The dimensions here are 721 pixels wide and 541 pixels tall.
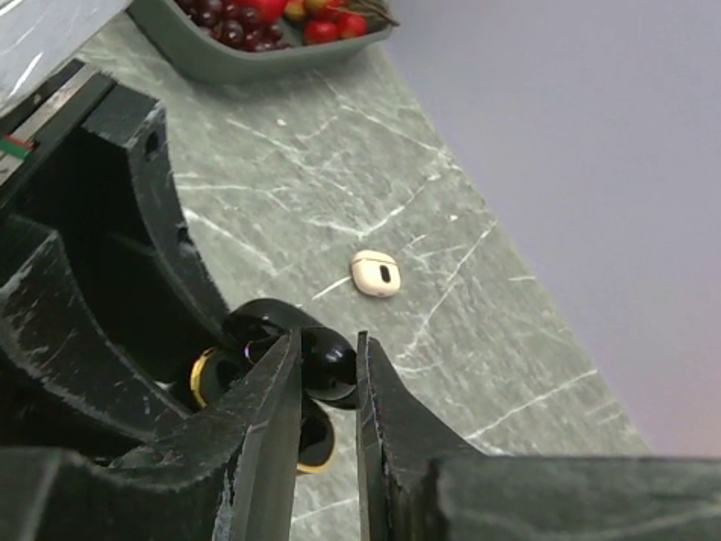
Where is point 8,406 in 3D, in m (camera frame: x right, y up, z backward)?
(-0.084, -0.032, -0.139)

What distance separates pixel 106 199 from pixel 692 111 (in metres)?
0.672

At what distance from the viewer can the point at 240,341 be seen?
0.585ft

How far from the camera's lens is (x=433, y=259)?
27.14 inches

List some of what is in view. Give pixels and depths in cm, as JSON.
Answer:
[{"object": "black earbuds", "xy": [335, 369], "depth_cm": 14.5}]

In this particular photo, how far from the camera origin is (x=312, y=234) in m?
0.582

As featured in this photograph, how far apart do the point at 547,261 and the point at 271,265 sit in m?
0.427

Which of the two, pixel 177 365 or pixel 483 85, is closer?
pixel 177 365

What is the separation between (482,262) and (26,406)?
0.650m

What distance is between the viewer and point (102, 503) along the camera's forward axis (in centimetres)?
3.9

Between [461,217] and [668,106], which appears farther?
[461,217]

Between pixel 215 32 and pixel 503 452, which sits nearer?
pixel 215 32

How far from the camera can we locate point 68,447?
0.159 m

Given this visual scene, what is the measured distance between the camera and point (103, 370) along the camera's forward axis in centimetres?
13.7

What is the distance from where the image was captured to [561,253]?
788 mm

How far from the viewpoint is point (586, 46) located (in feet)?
2.252

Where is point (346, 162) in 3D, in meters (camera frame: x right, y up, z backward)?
(-0.016, 0.120, -0.670)

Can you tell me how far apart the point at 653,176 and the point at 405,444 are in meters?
0.707
